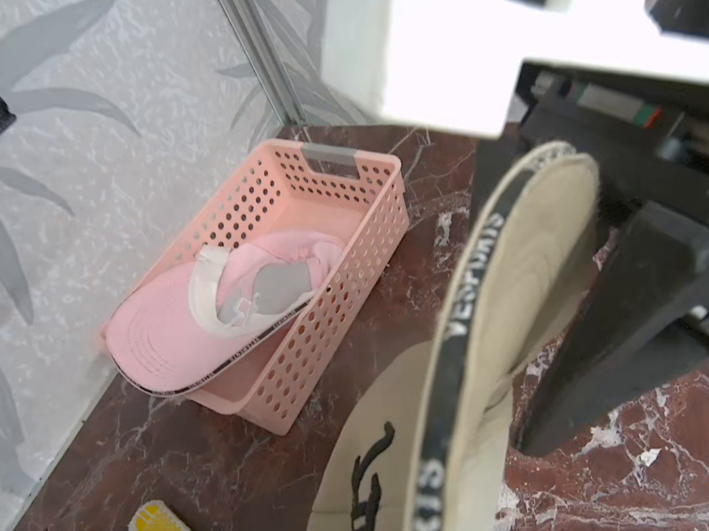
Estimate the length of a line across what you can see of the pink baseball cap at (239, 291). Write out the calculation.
True span ~ 24.6 cm
Edge pixels: (119, 369), (326, 235)
Apparent span = sqrt((326 - 119)**2 + (369 - 235)**2) = 247 px
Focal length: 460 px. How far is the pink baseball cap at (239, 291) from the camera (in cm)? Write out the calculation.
Distance from the camera = focal length * true span / apparent span = 460 * 24.6 / 247 = 45.8 cm
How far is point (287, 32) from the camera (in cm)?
69.7
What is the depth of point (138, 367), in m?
0.39
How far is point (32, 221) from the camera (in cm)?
47.1
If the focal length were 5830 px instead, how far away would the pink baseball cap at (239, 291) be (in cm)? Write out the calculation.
Distance from the camera = focal length * true span / apparent span = 5830 * 24.6 / 247 = 580.6 cm
